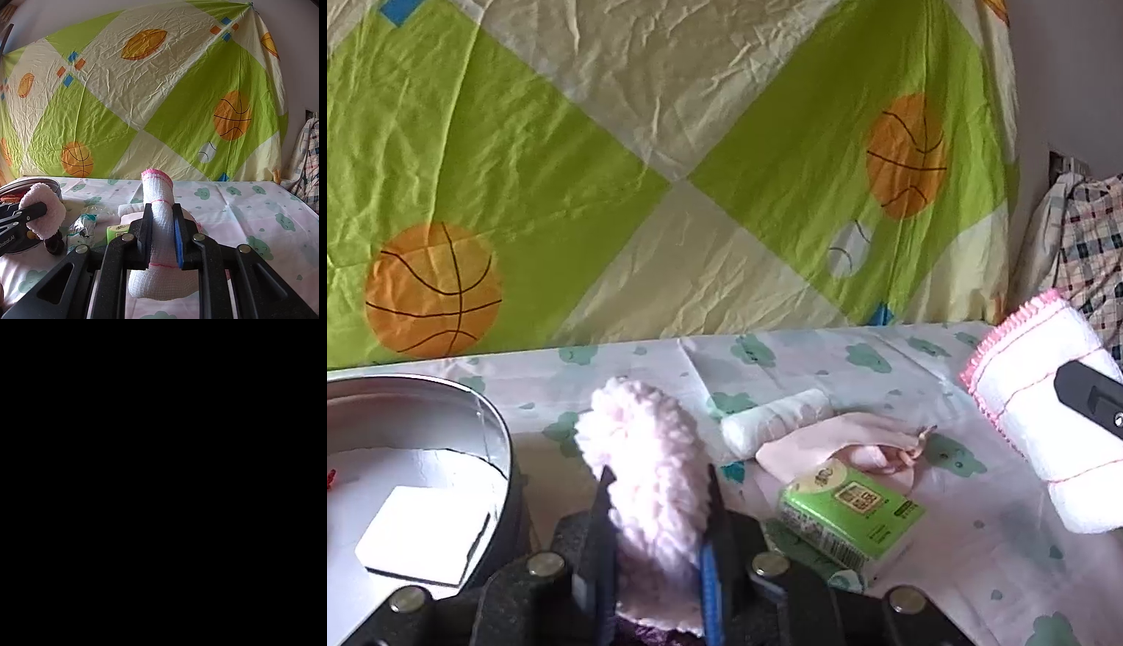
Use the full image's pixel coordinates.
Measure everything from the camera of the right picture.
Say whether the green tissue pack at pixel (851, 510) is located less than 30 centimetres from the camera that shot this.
Yes
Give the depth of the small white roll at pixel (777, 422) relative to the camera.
29.1 centimetres
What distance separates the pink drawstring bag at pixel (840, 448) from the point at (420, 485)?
26.6 centimetres
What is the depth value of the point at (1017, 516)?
22.9 centimetres
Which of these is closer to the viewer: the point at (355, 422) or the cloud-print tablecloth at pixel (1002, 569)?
The cloud-print tablecloth at pixel (1002, 569)
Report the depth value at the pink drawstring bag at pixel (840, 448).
25.9 centimetres
